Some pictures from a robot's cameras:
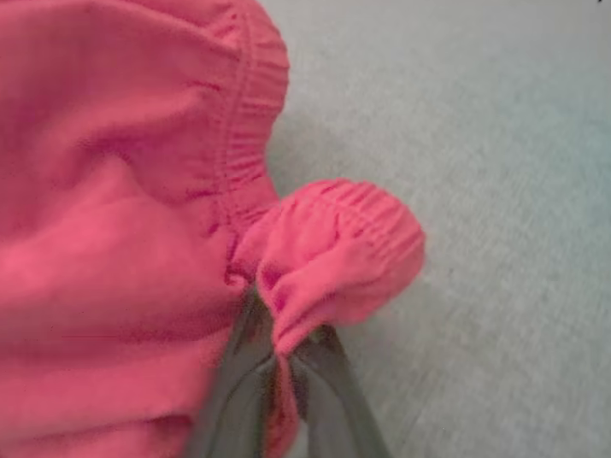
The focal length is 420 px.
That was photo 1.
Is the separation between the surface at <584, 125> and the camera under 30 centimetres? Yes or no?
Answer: yes
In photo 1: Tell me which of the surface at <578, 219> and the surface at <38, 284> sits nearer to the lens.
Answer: the surface at <38, 284>
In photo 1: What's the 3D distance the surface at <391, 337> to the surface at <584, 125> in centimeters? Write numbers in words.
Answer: sixteen centimetres
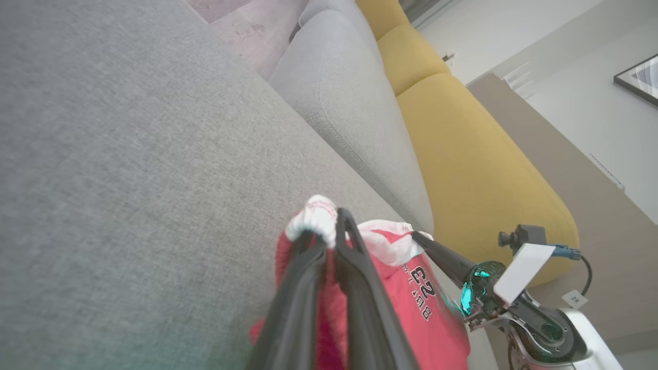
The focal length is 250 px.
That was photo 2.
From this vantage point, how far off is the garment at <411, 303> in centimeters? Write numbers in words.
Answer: twenty-five centimetres
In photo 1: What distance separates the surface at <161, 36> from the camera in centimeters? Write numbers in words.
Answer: ten centimetres
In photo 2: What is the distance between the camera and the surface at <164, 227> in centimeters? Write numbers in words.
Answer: eleven centimetres
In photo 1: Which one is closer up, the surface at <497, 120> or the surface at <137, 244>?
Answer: the surface at <137, 244>
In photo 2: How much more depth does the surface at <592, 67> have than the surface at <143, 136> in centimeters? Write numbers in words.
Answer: one hundred thirty-one centimetres
